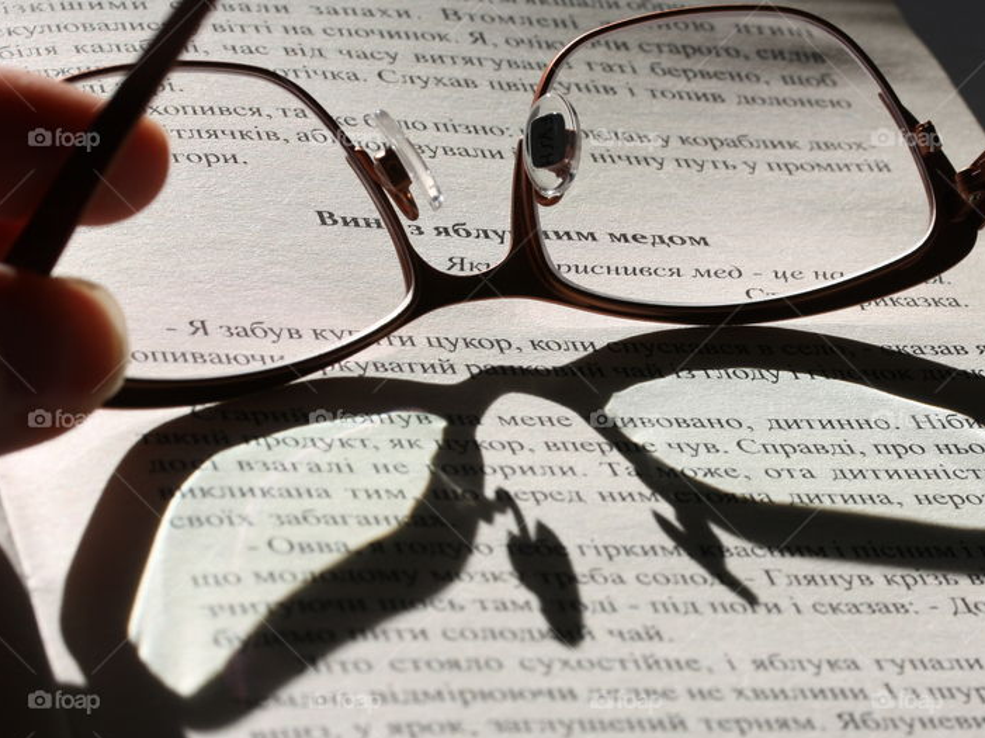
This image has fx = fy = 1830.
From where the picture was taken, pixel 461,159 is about 0.24 m away.
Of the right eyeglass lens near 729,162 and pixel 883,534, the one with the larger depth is the right eyeglass lens near 729,162.
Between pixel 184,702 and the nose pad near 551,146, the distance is 0.08 m.
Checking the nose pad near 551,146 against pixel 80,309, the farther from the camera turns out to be the nose pad near 551,146.
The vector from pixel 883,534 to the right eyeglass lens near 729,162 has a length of 0.07 m.
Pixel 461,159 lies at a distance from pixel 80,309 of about 0.07 m.
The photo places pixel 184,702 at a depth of 0.18 m.
